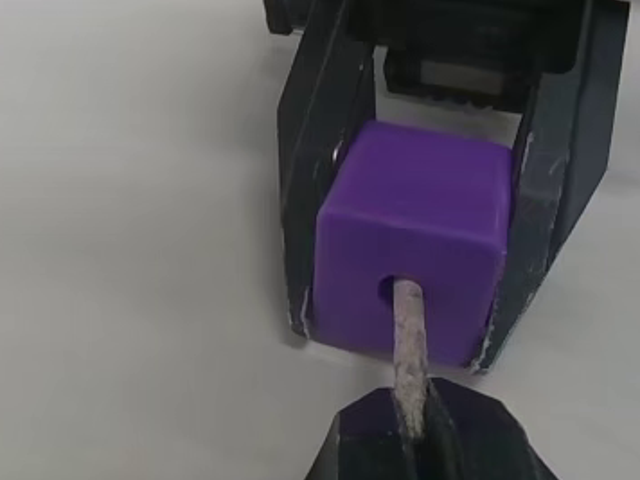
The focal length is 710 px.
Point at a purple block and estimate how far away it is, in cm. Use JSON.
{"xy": [414, 259], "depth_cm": 11.4}
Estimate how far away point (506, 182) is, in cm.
12.2
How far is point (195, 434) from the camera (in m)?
0.118
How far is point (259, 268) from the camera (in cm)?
14.1
